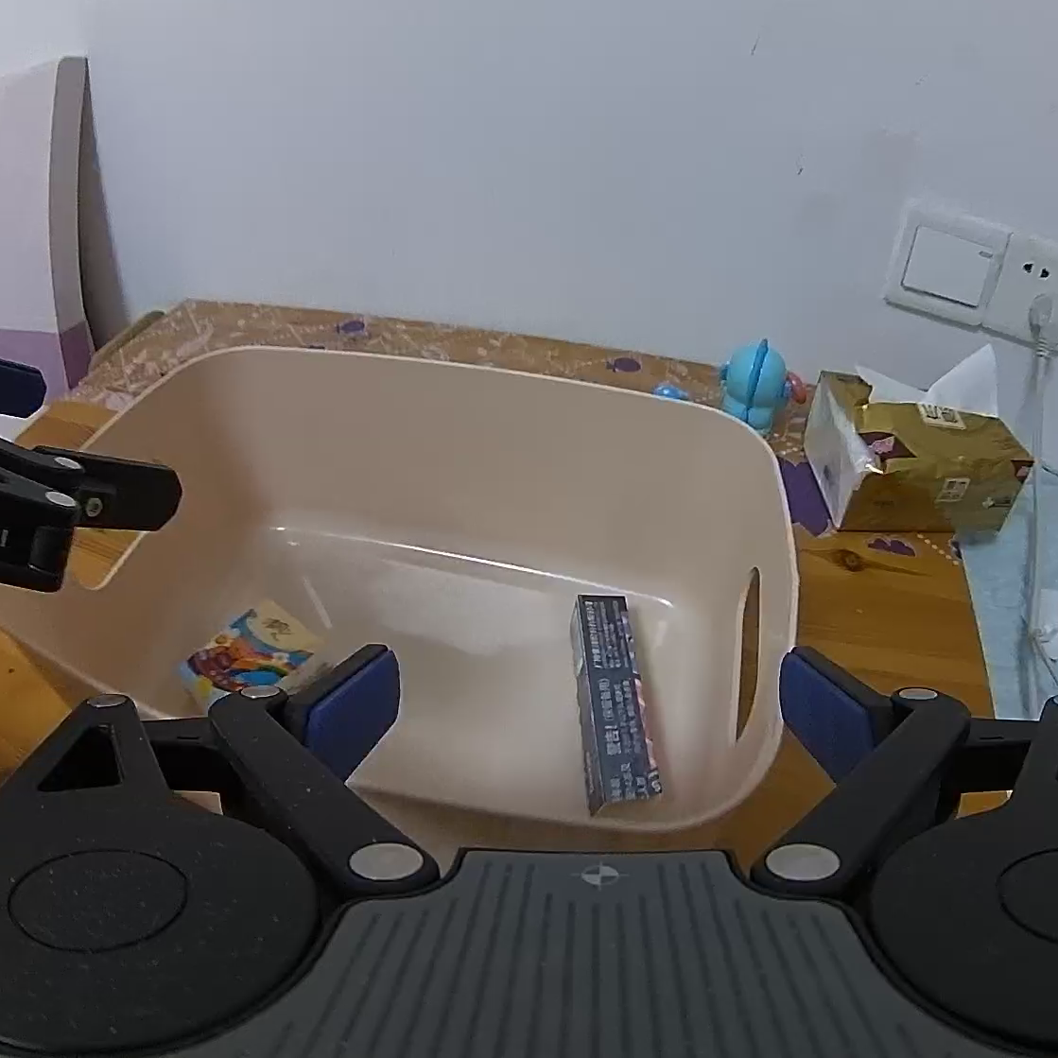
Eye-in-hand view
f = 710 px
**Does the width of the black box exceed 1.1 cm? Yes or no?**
Yes

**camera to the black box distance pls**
It's 29.3 cm away.

